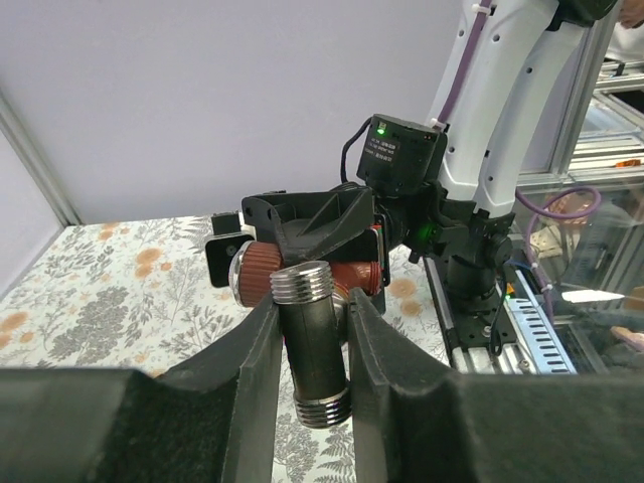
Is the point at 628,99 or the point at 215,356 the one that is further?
the point at 628,99

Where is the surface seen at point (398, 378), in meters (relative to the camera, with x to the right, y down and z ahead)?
(0.013, 0.023, 0.068)

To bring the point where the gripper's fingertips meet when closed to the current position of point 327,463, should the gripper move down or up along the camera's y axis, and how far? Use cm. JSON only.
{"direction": "down", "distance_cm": 20.2}

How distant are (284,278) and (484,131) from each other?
302 millimetres

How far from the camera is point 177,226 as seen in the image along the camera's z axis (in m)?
0.76

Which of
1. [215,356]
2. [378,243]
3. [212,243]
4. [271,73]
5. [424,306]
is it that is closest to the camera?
[215,356]

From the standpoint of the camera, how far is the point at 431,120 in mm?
358

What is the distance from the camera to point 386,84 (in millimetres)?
684

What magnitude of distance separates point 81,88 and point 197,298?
441mm

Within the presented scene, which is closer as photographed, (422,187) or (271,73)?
(422,187)

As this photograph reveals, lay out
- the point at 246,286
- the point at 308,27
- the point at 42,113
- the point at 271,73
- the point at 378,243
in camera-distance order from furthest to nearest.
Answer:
the point at 42,113 > the point at 271,73 > the point at 308,27 > the point at 378,243 > the point at 246,286

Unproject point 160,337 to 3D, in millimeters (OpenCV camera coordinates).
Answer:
(-231, 128, 549)

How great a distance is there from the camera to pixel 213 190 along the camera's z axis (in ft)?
2.66

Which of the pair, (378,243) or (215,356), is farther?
(378,243)

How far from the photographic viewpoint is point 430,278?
58.1cm

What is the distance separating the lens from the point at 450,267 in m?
0.52

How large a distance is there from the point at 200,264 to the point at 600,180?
2.453ft

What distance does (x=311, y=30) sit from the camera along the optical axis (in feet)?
2.07

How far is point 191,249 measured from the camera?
705 millimetres

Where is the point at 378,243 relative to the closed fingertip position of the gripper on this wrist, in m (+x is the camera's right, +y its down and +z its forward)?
(0.038, -0.021, 0.098)

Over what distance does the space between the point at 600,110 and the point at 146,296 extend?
1.11 m

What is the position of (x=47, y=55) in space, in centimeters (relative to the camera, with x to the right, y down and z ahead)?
(-46.8, -32.3, 65.4)

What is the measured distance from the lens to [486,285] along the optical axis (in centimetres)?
51.1

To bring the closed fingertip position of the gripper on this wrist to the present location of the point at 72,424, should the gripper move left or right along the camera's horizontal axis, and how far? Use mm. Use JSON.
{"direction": "left", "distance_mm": 17}

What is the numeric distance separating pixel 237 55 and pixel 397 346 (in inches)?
26.74

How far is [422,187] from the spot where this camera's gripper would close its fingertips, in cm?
23.1

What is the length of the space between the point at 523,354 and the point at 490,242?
14.4cm
